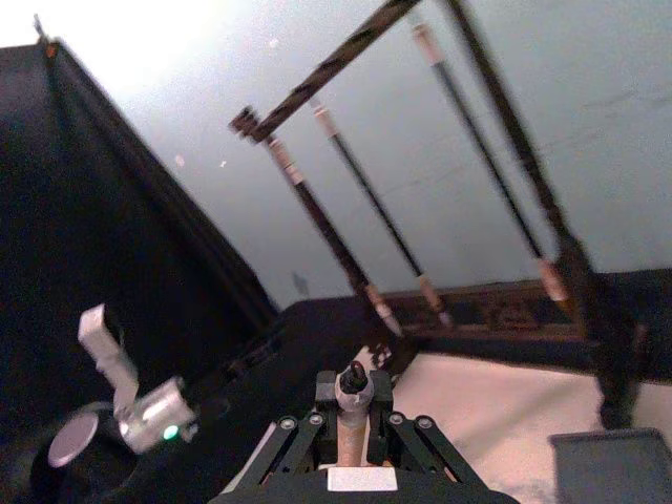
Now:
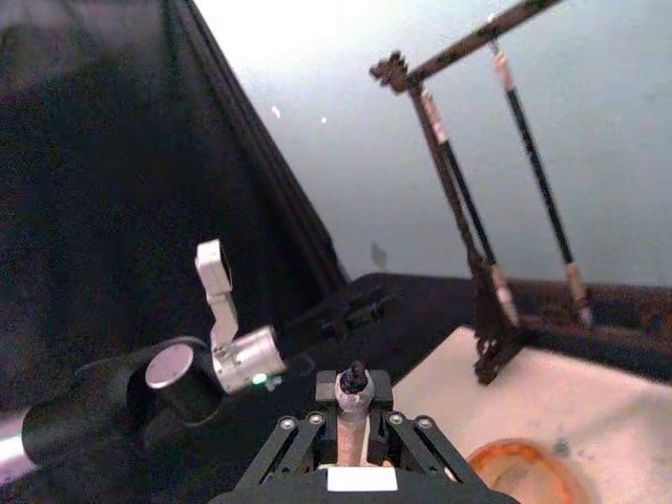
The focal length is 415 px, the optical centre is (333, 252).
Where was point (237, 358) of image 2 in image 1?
[144, 416]
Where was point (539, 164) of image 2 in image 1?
[373, 195]
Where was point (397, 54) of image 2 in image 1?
[246, 110]
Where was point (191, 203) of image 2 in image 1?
[106, 262]
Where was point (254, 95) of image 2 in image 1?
[156, 145]
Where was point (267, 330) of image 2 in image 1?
[172, 382]
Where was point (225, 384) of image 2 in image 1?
[134, 446]
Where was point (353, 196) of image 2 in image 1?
[265, 232]
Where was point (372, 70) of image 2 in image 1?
[233, 123]
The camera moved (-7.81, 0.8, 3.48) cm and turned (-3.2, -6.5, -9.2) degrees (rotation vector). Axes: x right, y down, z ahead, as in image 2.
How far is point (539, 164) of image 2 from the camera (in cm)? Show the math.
Match in image 1: (373, 195)
Lens distortion: small
Without the rotation = (373, 195) rotated by (3.2, 6.5, 9.2) degrees = (432, 181)
Disparity in x = 432 − 539 = -107 px
Pixels from centre = 432 − 333 = 99 px
Depth = (focal length × move right − pixels from centre × move ahead) ÷ disparity = (415 × (-7.81) − 99 × 3.48) ÷ (-107) = (-3241.15 − 344.52) ÷ (-107) = -3585.67 ÷ (-107) = 33.5 cm
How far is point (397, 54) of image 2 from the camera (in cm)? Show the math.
Match in image 1: (246, 110)
Lens distortion: small
Without the rotation = (246, 110) rotated by (3.2, 6.5, 9.2) degrees = (318, 77)
Disparity in x = 318 − 397 = -79 px
Pixels from centre = 318 − 333 = -15 px
Depth = (focal length × move right − pixels from centre × move ahead) ÷ disparity = (415 × (-7.81) − (-15) × 3.48) ÷ (-79) = (-3241.15 − (-52.2)) ÷ (-79) = -3188.95 ÷ (-79) = 40.4 cm
